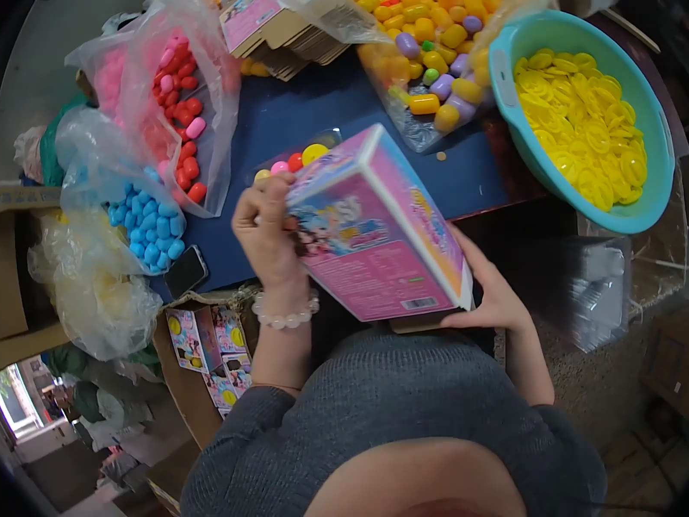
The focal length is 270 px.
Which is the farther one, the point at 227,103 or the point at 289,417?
the point at 227,103

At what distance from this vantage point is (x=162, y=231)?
0.48 meters

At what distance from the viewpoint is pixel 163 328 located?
591 mm

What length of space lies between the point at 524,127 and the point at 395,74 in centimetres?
20.4

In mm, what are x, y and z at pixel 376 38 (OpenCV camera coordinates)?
(41, -296, 266)

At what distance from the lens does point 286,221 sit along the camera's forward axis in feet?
0.74

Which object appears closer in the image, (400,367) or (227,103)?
(400,367)

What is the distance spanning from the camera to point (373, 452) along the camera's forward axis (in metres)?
0.18

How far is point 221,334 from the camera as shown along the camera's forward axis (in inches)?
25.60

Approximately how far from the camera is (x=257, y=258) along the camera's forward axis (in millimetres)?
241

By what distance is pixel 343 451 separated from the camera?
182 millimetres

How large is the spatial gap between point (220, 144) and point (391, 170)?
0.36 m

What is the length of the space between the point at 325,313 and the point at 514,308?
360 millimetres

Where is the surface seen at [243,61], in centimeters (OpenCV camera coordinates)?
(-20.3, -38.5, 39.3)

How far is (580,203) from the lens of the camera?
0.697 feet

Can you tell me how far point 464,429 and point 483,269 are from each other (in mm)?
178

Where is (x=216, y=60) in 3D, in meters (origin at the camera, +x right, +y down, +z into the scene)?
(-0.232, -0.350, 0.336)

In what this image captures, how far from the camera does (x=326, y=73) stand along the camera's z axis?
1.269 ft

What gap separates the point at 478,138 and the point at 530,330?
291 millimetres

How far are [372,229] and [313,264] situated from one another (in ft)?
0.28
